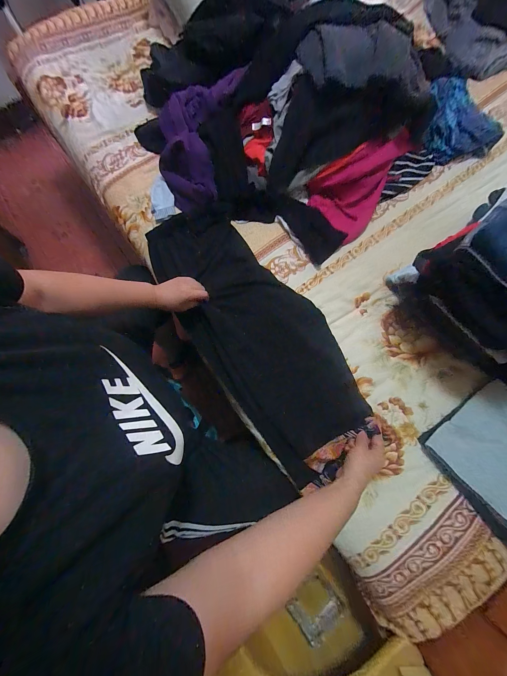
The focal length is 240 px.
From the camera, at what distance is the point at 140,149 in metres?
0.730

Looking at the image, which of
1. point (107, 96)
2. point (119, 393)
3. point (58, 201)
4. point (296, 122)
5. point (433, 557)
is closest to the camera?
point (119, 393)

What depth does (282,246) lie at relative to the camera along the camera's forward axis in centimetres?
61.4

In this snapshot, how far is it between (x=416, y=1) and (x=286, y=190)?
108.9 centimetres

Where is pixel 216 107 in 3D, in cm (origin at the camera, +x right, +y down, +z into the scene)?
(-10.4, -64.4, 66.8)

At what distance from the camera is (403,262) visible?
594mm

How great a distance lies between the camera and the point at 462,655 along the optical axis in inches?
14.82

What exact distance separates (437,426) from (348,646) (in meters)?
0.528

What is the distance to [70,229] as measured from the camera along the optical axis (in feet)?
4.743

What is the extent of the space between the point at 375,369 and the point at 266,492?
34.4cm

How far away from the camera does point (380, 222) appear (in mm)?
629

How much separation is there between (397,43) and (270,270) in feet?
1.739

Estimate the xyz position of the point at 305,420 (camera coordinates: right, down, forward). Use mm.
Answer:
(111, 178, 515)

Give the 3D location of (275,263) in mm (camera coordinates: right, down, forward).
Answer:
(56, -188, 600)

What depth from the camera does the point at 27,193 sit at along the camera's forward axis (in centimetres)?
136.9

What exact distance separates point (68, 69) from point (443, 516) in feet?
5.211

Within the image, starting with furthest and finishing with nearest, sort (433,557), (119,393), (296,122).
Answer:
(296,122) > (433,557) > (119,393)

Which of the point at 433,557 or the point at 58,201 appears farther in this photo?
the point at 58,201

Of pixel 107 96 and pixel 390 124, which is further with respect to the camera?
pixel 107 96

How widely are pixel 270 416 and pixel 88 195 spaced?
1690 millimetres

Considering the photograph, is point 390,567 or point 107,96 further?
point 107,96

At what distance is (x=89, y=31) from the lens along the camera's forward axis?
0.836 metres

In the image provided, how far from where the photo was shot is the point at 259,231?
2.085ft
